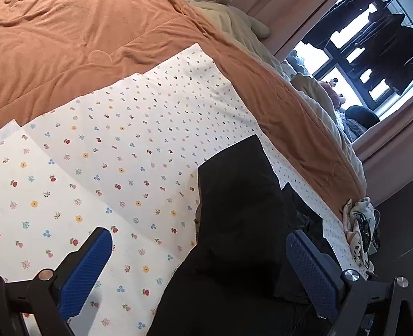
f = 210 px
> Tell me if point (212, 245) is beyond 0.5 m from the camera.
No.
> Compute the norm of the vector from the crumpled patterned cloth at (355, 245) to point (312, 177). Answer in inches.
12.8
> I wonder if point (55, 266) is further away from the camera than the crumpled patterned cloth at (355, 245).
No.
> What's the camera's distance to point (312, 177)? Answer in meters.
0.707
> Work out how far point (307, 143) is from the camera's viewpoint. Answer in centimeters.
66.9
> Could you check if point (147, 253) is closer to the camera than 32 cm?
Yes.
